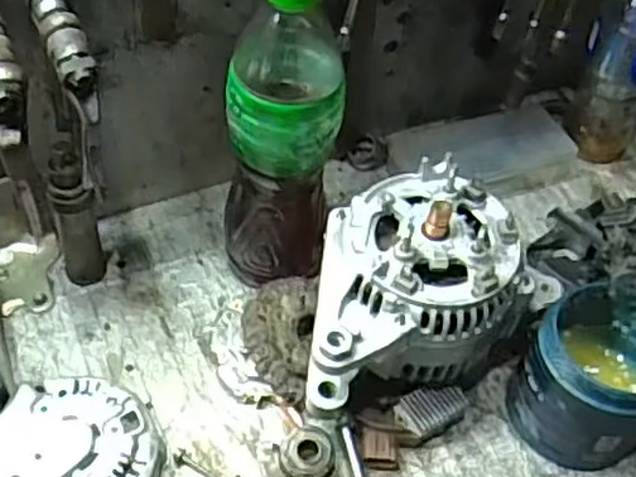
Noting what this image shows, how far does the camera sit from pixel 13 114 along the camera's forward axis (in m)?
0.408

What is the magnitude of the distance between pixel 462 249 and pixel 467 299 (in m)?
0.034

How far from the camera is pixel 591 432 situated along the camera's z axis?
0.532 meters

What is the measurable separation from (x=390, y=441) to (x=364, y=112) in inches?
12.35

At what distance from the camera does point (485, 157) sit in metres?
0.745

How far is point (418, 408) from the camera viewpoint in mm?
566

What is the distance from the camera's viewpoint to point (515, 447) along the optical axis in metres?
0.581

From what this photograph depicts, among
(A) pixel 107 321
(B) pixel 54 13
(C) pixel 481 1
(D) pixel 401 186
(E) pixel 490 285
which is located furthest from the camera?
(C) pixel 481 1

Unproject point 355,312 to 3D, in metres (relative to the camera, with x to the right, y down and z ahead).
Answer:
(0.023, 0.047, 0.509)

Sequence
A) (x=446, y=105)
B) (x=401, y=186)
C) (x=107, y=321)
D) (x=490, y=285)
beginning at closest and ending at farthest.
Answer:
(x=490, y=285) < (x=401, y=186) < (x=107, y=321) < (x=446, y=105)

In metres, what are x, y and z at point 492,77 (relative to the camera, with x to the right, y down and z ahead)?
(0.165, -0.153, 0.755)

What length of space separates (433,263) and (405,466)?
0.510ft

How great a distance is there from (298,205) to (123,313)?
0.167 metres

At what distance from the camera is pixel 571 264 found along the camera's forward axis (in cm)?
66.5

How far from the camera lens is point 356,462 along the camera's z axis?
21.37 inches

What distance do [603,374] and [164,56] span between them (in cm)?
39.6

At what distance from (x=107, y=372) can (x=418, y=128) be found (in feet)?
1.262

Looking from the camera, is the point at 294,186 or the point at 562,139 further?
the point at 562,139

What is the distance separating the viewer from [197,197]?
70.8 cm

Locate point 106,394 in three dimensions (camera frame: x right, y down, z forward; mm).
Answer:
(-146, 108, 546)

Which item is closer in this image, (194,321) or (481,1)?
(194,321)

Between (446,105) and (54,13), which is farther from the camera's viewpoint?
(446,105)

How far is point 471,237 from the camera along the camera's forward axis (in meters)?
0.518
